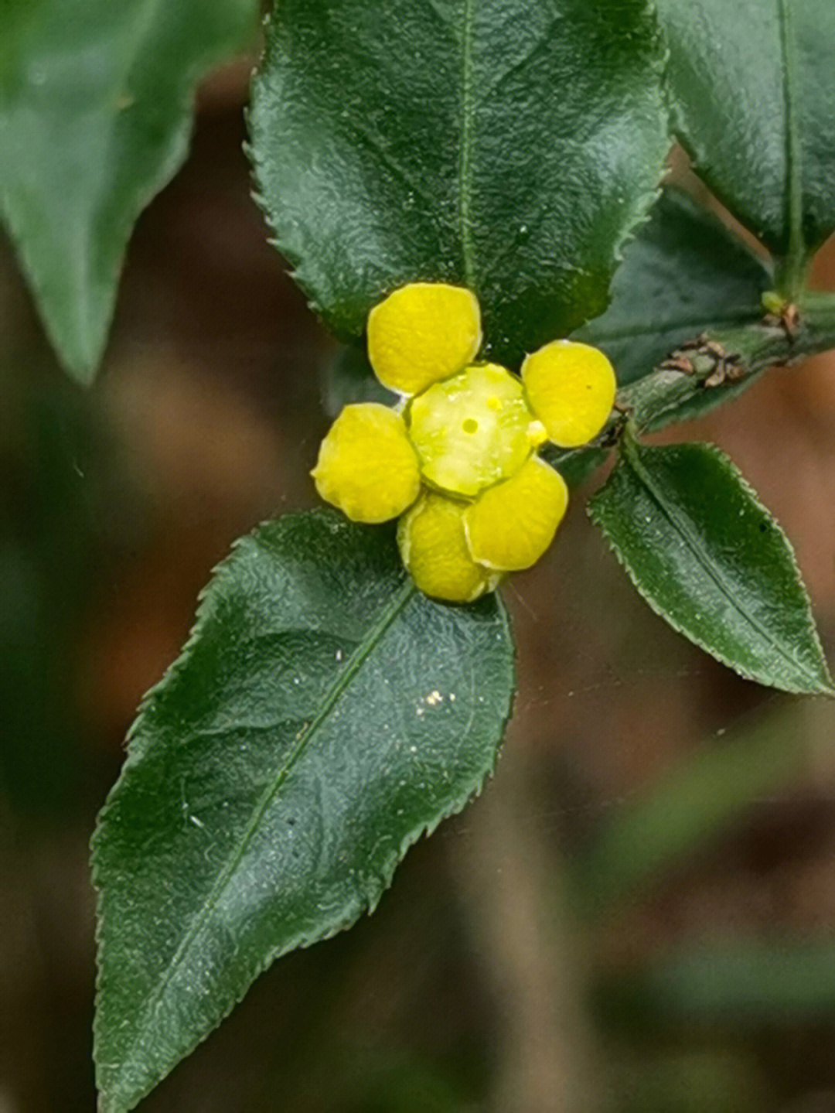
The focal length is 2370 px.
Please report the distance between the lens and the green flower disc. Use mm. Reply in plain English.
Roughly 76 millimeters.
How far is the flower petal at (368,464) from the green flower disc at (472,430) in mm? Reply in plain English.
It comes to 4 millimeters.
